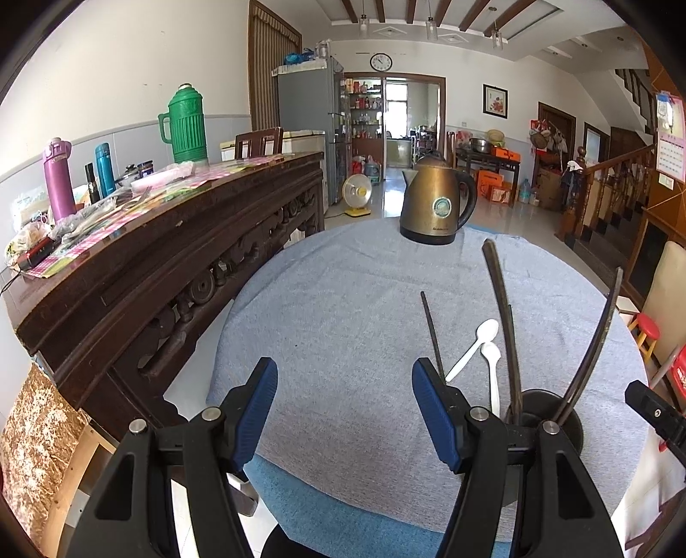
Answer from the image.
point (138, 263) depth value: 0.241 meters
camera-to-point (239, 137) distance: 1.275 meters
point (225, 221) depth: 0.407 meters
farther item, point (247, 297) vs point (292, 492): point (247, 297)
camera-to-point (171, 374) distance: 0.311 meters
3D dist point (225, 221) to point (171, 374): 0.265 meters
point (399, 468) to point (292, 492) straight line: 0.107 meters
